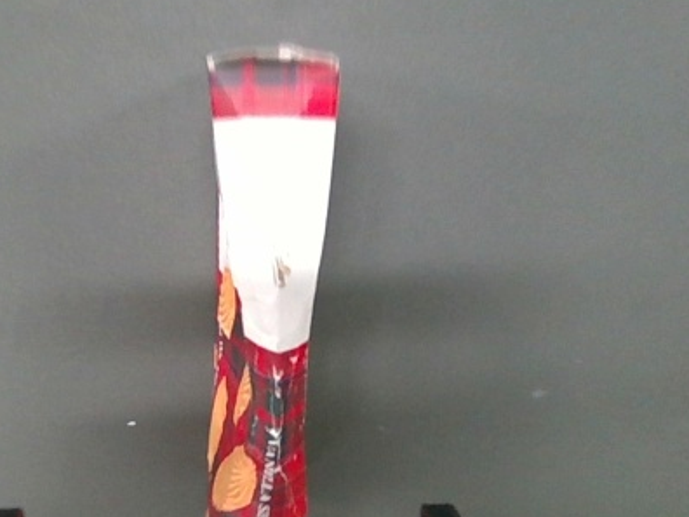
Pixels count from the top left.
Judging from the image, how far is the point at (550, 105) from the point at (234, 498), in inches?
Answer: About 8.8 in.
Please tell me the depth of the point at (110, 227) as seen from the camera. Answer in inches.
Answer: About 12.4 in.
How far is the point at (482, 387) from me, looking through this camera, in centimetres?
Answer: About 35.6 cm.
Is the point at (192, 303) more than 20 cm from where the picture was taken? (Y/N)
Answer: Y.
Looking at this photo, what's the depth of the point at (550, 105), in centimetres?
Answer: About 32.6 cm.
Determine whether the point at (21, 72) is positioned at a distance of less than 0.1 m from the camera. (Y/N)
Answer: N.
